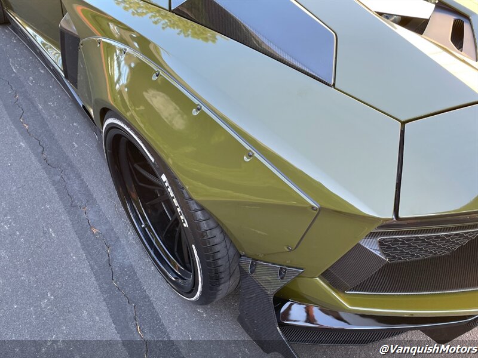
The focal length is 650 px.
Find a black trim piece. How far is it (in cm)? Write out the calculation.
Position in the image: (50, 67)
Edge pixels: (6, 14), (99, 135)
Span in pixels = sqrt((99 - 6)^2 + (135 - 14)^2) = 153 px
Actual span: about 65.3 cm
Distance = focal length * actual span / span in pixels = 650 * 65.3 / 153 = 277.4 cm
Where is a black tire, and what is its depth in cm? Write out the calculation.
Position in the image: (194, 226)
Edge pixels: (104, 119), (223, 296)
Span in pixels = sqrt((223 - 104)^2 + (296 - 119)^2) = 213 px
Actual span: about 66.2 cm
Distance = focal length * actual span / span in pixels = 650 * 66.2 / 213 = 202.0 cm
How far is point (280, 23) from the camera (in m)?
1.853
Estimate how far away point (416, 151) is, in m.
1.628
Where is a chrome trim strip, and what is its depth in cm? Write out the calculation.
Position in the image: (212, 115)
Edge pixels: (92, 36), (319, 206)
Span in pixels = sqrt((319 - 92)^2 + (206 - 36)^2) = 284 px
Actual span: about 76.3 cm
Distance = focal length * actual span / span in pixels = 650 * 76.3 / 284 = 174.6 cm
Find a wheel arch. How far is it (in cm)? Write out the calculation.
Position in the image: (197, 149)
Edge pixels: (82, 40), (297, 242)
Span in pixels = sqrt((297 - 82)^2 + (242 - 40)^2) = 295 px
Actual span: about 82.2 cm
Distance = focal length * actual span / span in pixels = 650 * 82.2 / 295 = 181.1 cm
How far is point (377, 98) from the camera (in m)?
1.710
